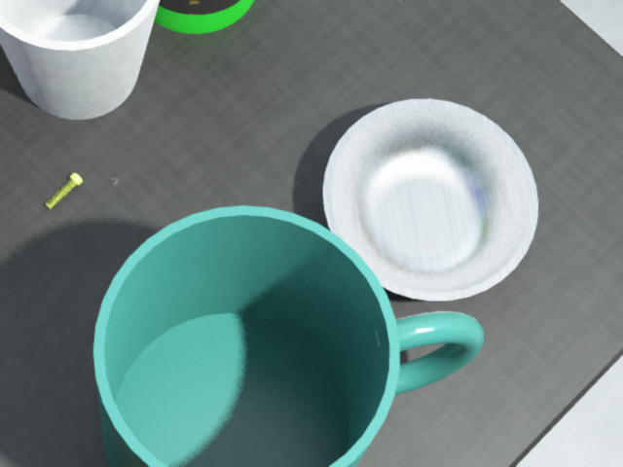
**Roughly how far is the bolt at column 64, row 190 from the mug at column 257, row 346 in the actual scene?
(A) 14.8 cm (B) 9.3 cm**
B

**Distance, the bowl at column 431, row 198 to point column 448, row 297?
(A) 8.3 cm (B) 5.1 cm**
B

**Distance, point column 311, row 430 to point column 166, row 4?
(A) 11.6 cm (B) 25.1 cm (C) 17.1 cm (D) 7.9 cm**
C

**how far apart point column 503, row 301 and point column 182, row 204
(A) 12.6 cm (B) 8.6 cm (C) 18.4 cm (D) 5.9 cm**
A

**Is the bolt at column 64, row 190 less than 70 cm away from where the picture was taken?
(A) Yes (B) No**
A

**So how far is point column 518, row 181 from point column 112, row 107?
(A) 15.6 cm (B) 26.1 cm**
A

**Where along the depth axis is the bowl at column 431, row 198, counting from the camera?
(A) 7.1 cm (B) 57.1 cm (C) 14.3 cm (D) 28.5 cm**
B

